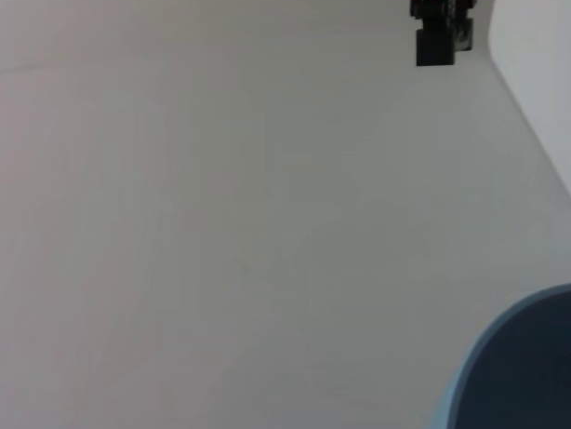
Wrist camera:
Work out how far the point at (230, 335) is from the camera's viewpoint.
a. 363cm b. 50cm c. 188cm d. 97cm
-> b.
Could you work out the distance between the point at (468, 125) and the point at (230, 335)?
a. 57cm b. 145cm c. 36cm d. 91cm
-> c.
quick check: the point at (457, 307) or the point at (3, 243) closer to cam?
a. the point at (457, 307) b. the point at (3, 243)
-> a.
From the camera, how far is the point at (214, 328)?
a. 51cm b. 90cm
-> a.
